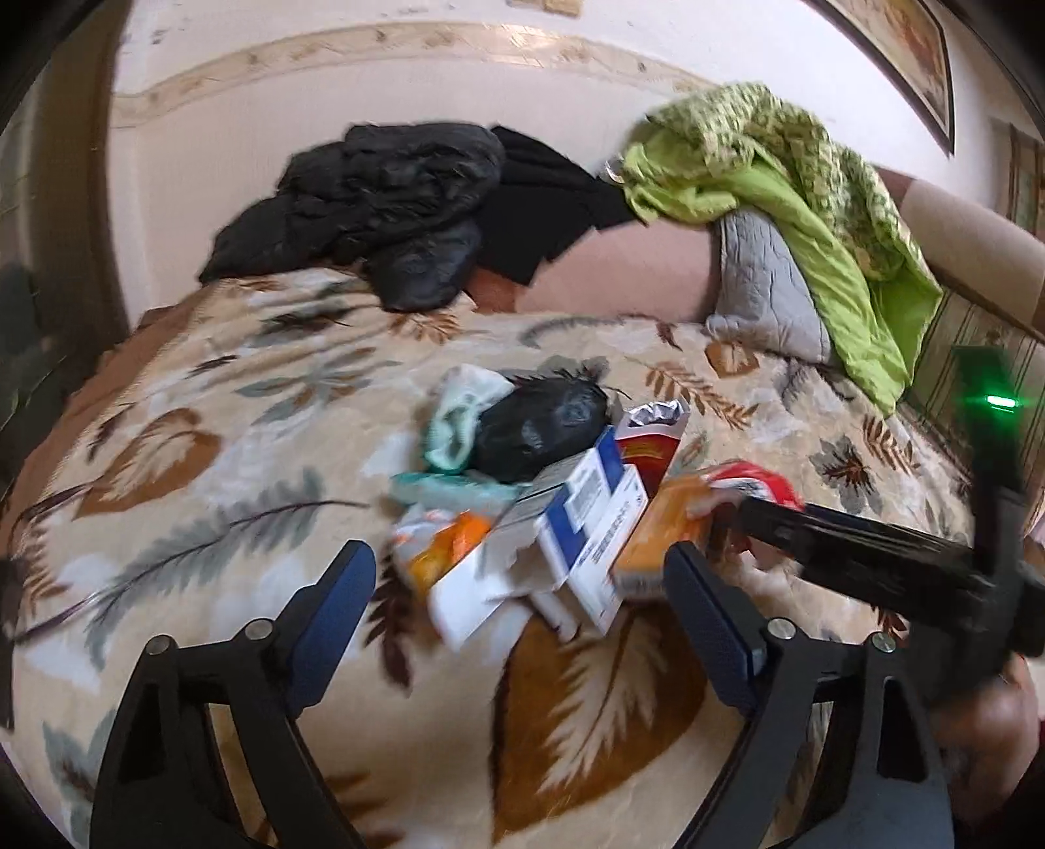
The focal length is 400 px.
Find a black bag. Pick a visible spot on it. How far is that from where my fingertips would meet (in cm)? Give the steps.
Where the fingertips would meet: pixel (520, 540), depth ~ 13.1 cm
Black bag: pixel (549, 420), depth ~ 25.5 cm
Ahead = object depth - fingertip depth = 25.5 - 13.1 = 12.4 cm
Right of the fingertips ~ 1.9 cm
Down from the fingertips ~ -4.4 cm
Total distance = sqrt(ahead**2 + right**2 + down**2) = sqrt(12.4**2 + 1.9**2 + (-4.4)**2) = 13.3 cm
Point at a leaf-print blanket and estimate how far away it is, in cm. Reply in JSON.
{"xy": [252, 449], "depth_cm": 27.9}
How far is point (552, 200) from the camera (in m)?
0.598
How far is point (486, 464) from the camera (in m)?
0.261
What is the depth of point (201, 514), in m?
0.219
